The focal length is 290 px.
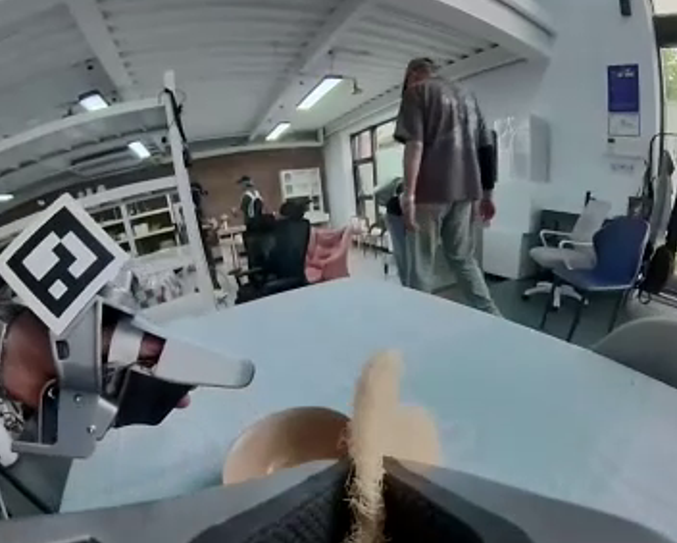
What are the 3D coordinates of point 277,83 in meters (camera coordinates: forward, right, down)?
(3.603, -0.830, -2.500)

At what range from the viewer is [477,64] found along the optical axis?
9.909 ft

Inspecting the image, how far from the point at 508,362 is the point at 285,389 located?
306mm

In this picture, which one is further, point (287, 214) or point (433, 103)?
point (287, 214)

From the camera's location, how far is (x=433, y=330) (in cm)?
46.1

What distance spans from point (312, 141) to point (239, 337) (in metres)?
5.800

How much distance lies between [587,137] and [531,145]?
1.873 feet

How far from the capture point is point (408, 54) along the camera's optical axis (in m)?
3.128

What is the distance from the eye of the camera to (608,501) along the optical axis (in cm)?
12.9

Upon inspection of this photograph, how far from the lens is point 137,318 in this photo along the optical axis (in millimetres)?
176

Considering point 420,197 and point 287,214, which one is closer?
point 420,197

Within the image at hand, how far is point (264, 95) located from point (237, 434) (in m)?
4.618

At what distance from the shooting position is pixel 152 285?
2041 millimetres

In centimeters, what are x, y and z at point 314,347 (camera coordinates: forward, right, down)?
(46.0, -4.0, 12.3)

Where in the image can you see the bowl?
(274,439)

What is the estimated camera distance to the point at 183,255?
1.599m

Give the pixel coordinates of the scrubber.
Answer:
[379,420]

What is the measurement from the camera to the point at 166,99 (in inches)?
50.83

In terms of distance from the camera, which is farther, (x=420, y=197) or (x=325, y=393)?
(x=420, y=197)
